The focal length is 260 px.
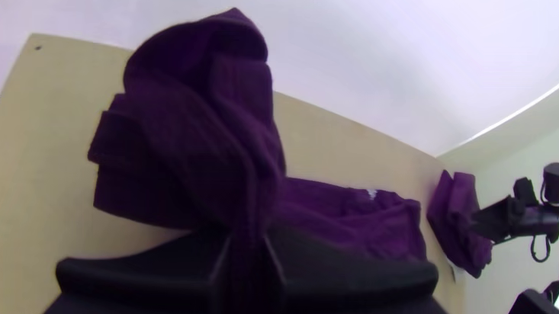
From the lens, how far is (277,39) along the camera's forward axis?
1.509ft

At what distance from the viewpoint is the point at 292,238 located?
0.078 m

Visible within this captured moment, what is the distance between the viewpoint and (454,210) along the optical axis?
552 mm

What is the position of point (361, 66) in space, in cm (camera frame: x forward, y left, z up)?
(55.8, -19.1, 20.4)

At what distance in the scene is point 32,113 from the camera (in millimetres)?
179

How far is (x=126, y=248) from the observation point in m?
0.204

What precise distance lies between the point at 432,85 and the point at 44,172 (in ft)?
2.781

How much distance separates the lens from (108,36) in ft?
1.185

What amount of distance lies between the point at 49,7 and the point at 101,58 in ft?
0.698

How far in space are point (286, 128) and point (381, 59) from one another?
0.323 metres

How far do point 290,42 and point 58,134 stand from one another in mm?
419

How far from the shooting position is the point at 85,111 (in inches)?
8.69

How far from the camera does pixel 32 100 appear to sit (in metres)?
0.182

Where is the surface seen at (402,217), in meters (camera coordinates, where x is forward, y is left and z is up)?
(0.420, -0.218, -0.105)

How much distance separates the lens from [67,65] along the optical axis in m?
0.219

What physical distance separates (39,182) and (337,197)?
376 mm

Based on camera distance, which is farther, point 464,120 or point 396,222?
point 464,120

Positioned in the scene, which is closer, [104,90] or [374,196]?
[104,90]

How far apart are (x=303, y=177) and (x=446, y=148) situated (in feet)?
3.569

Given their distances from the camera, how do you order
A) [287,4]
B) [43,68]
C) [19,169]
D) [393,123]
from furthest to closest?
1. [393,123]
2. [287,4]
3. [43,68]
4. [19,169]

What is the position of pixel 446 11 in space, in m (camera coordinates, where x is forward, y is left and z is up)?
(0.409, -0.365, 0.301)

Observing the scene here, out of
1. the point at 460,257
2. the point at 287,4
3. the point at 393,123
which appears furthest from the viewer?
the point at 393,123
